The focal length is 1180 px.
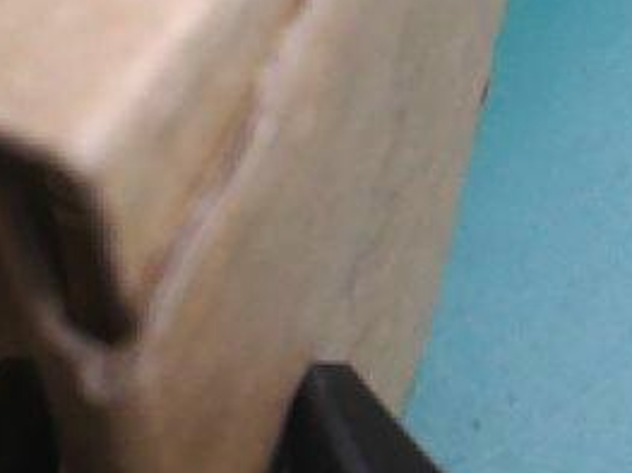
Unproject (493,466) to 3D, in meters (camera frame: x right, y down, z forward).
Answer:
(0.035, 0.046, 0.253)

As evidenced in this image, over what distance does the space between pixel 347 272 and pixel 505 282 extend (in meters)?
0.15

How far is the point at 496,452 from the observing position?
0.833ft

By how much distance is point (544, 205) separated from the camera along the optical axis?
281 millimetres

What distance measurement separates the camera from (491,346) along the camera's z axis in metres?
0.26

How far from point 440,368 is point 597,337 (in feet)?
0.11

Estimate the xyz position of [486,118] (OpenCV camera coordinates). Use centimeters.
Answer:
(4.0, -2.8, 29.1)

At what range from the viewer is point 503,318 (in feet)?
0.88

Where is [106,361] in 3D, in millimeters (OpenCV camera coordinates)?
(-13, 8, 72)

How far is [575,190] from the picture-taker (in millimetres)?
283

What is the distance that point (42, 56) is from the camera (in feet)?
0.20

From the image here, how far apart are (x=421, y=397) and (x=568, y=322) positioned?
3.7 centimetres

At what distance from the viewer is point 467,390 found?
0.852 feet

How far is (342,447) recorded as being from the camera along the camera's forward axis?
0.334 feet

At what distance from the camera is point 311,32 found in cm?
8.0
